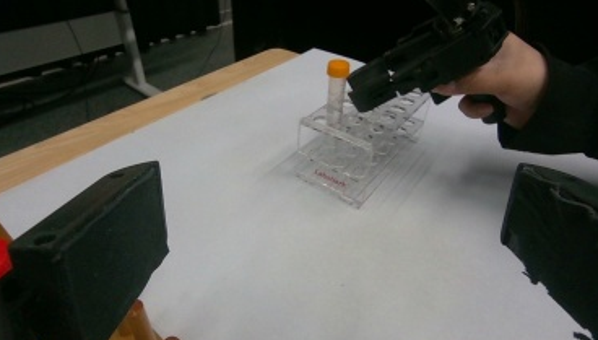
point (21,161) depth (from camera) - 0.417 m
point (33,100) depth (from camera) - 1.715 m
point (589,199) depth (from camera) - 0.068 m
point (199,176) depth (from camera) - 0.380 m
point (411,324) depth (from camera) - 0.260 m
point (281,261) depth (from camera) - 0.300 m
